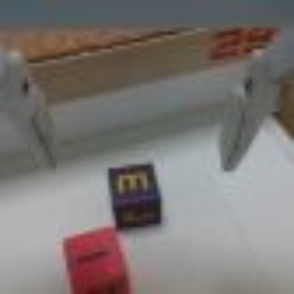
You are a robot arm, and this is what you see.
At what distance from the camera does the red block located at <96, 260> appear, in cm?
In this image, the depth of the red block located at <96, 260> is roughly 21.4 centimetres.
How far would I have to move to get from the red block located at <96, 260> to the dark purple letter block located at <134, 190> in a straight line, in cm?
The real-world distance between the red block located at <96, 260> and the dark purple letter block located at <134, 190> is approximately 5.7 centimetres.
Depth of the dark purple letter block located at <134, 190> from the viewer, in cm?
Seen from the camera, the dark purple letter block located at <134, 190> lies at a depth of 25.3 centimetres.
